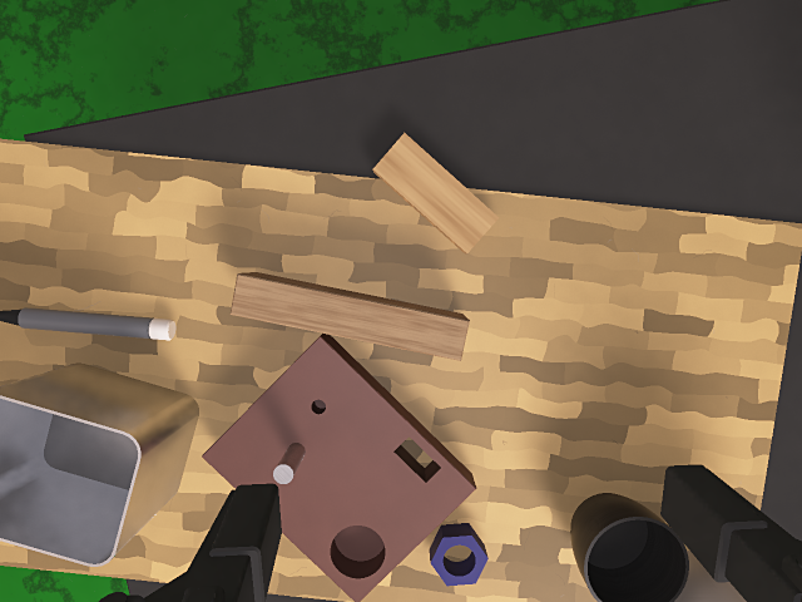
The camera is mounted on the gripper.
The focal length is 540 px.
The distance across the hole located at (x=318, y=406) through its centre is 0.009 m.
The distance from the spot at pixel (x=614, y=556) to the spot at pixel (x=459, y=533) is 0.104 m.
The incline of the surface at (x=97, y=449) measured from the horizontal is 0 deg.
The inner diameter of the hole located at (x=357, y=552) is 0.034 m.
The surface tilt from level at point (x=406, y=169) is 0 deg.
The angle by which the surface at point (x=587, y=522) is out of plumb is 5 deg.
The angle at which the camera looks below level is 86 deg.
